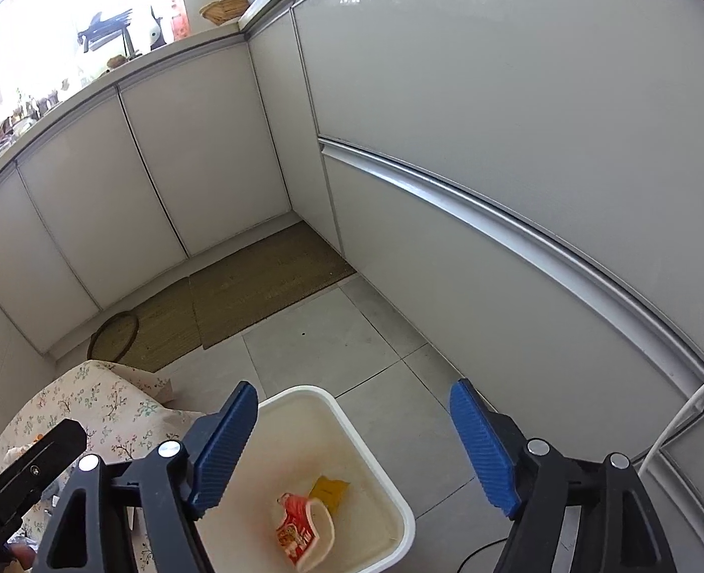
Of the surface at 467,209 and the surface at 148,105, the more distant from the viewpoint is the surface at 148,105.
The surface at 410,122 and the surface at 146,136 are 784 mm apart.
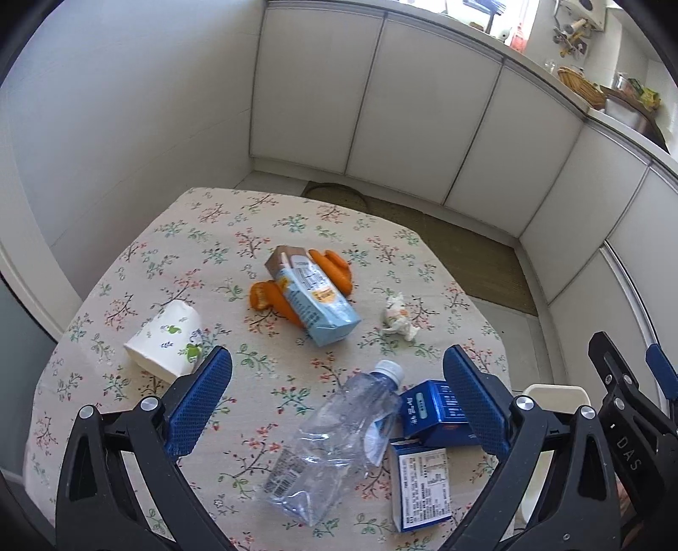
Of the surface at 453,107 and the surface at 420,319, the more distant from the viewpoint is the surface at 453,107.
The surface at 486,268 and the surface at 453,107 are 594 mm apart.
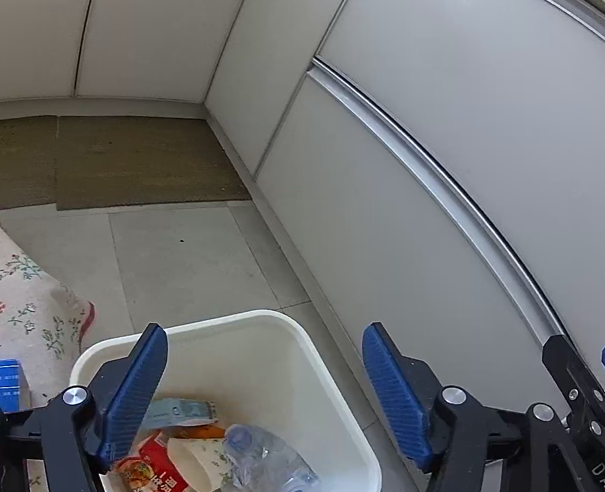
Of the surface at 349,491 and the surface at 363,54, the more distant from the viewpoint is the surface at 363,54.
The surface at 450,409 and the surface at 253,331 are 264 mm apart.
